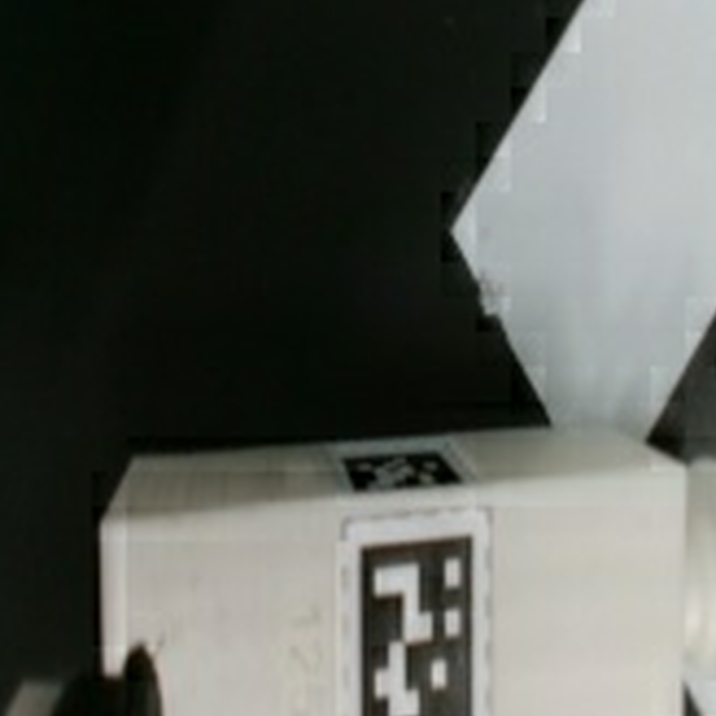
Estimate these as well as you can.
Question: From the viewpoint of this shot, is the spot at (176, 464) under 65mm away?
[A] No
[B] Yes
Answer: [A] No

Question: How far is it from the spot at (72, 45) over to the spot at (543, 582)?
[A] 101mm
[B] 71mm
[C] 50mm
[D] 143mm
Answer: [A] 101mm

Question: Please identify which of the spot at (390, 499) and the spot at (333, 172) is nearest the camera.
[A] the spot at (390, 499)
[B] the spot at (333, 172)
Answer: [A] the spot at (390, 499)

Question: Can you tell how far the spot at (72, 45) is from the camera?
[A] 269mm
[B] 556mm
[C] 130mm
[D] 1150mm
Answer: [C] 130mm

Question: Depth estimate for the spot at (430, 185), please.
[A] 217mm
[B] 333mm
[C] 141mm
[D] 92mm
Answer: [C] 141mm

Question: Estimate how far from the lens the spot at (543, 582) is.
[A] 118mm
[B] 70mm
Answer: [A] 118mm

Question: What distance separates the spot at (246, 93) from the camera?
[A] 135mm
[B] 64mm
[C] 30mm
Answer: [A] 135mm

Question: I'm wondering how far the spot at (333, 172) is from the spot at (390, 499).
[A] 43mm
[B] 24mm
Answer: [A] 43mm

